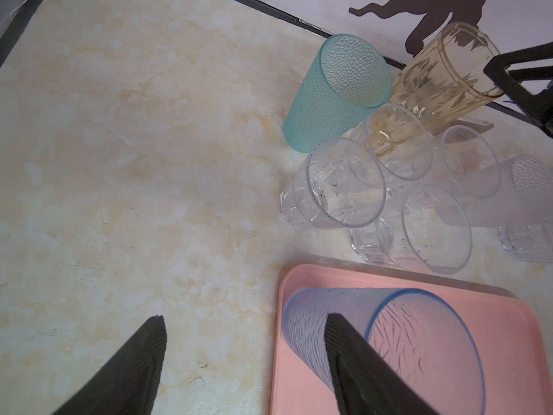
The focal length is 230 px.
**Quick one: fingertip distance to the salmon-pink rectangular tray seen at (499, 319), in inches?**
17.0 inches.

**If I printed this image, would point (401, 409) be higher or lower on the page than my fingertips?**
Lower.

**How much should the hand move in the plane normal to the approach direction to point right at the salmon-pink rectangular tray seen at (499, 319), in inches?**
14.0 inches right / 7.7 inches down.

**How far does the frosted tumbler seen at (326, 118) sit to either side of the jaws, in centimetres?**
8.7 centimetres right.

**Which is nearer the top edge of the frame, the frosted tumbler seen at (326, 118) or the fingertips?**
The frosted tumbler seen at (326, 118).

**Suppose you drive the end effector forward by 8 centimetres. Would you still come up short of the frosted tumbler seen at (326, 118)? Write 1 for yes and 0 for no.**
1

